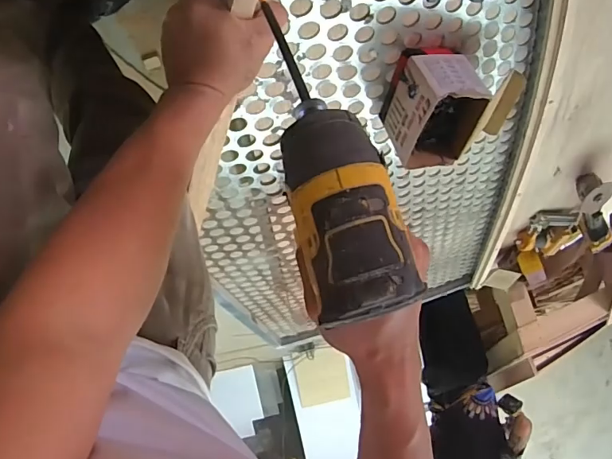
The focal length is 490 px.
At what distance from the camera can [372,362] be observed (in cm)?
31.8

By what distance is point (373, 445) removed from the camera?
338 millimetres

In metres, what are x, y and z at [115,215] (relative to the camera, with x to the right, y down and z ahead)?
(-0.118, -0.009, 0.290)

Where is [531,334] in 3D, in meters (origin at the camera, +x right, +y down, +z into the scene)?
(0.984, 0.425, 1.887)

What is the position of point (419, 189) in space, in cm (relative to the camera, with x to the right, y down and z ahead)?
(20.9, -7.0, 86.9)

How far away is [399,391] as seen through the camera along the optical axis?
1.072ft

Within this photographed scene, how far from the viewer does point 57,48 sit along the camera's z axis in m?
0.723

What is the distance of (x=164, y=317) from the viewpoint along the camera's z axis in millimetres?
468

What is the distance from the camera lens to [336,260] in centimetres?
24.4

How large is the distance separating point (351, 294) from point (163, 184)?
0.531 ft

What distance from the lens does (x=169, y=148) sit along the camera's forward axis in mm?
339

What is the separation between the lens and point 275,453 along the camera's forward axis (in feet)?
14.455

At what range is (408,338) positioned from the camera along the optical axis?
32.4 centimetres
